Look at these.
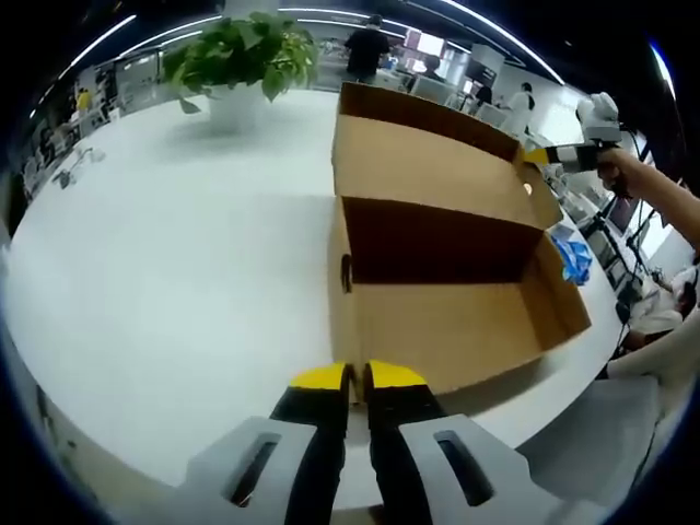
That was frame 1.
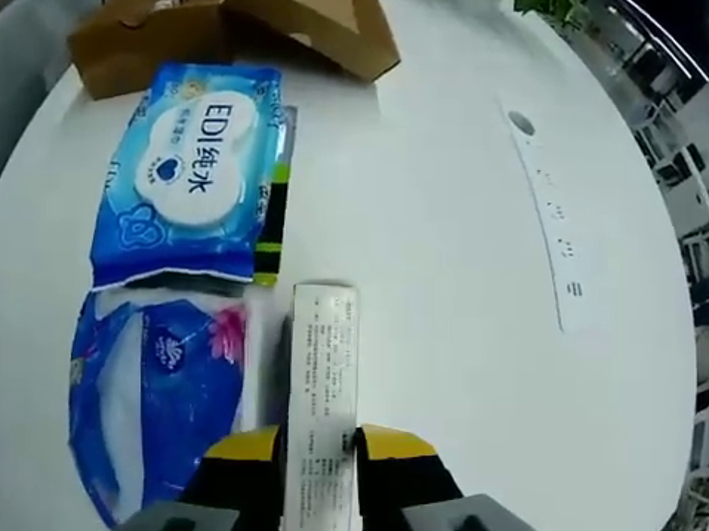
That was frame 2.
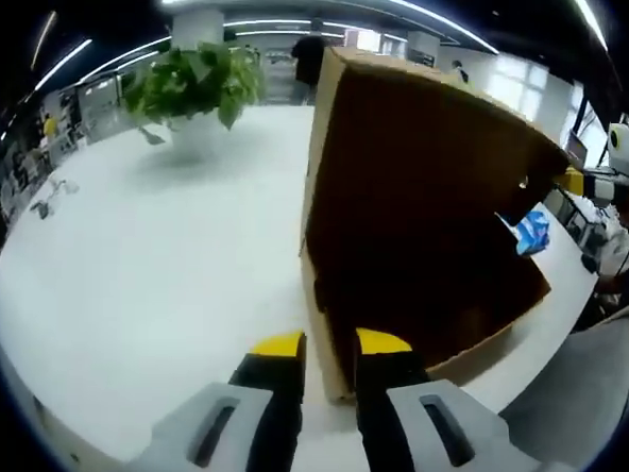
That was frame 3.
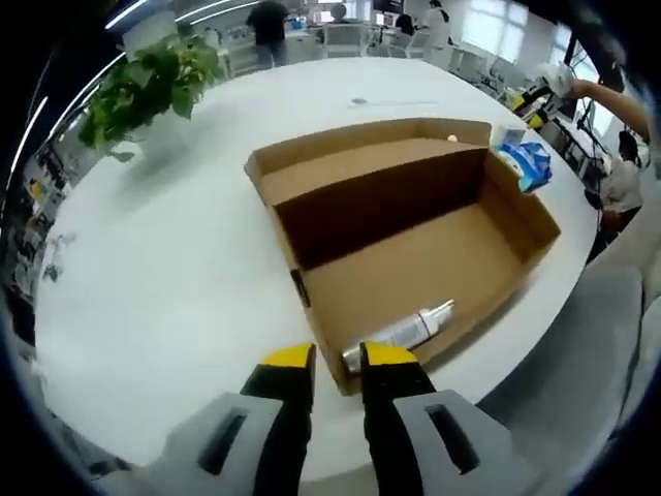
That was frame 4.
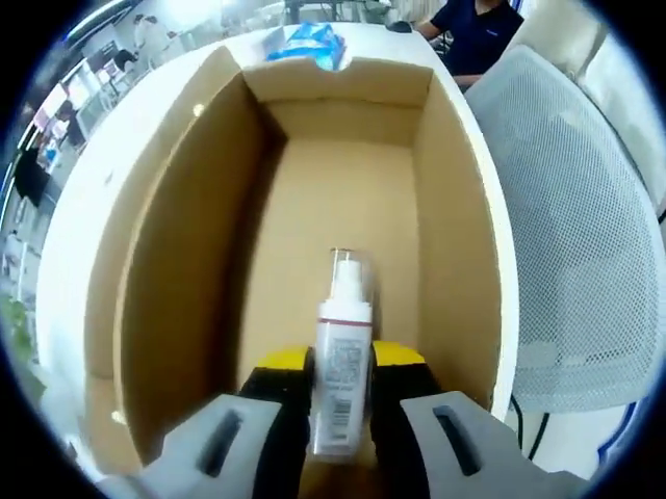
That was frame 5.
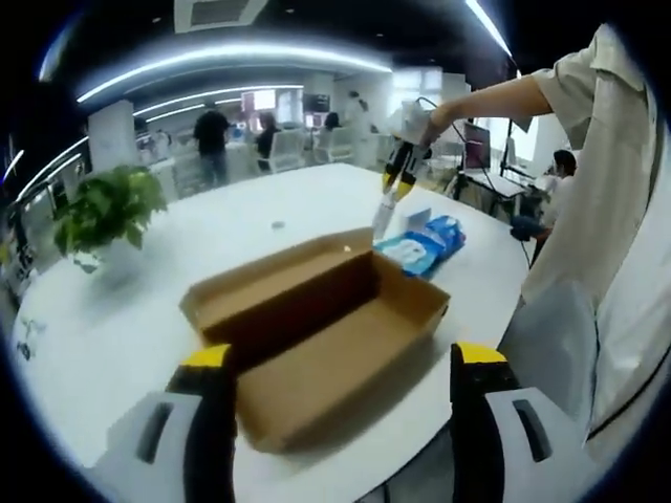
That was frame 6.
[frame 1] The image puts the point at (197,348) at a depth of 0.160 m.
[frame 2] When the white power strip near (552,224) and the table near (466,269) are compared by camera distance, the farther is the white power strip.
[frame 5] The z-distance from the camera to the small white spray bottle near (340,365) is 0.094 m.
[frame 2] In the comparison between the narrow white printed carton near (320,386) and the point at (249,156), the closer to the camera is the narrow white printed carton near (320,386).
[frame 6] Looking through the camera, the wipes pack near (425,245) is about 0.486 m away.
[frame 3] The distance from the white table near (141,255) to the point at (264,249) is 0.204 m.
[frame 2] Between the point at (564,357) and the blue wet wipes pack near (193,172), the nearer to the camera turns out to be the blue wet wipes pack near (193,172).
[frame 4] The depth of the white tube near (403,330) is 0.177 m.
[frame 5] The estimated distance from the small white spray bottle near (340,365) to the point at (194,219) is 0.115 m.
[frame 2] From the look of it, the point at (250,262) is 0.155 m from the camera.
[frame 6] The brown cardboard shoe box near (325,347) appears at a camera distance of 0.302 m.
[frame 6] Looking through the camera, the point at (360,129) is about 3.405 m away.
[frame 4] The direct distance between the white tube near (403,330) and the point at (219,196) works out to 0.312 m.
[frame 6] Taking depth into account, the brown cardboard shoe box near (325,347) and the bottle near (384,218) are 0.288 m apart.
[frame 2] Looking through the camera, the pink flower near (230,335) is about 0.136 m away.
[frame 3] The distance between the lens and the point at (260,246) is 0.308 m.
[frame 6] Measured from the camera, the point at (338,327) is 0.334 m away.
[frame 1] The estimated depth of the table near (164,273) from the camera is 0.192 m.
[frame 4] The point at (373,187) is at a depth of 0.206 m.
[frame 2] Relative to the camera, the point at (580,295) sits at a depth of 0.254 m.
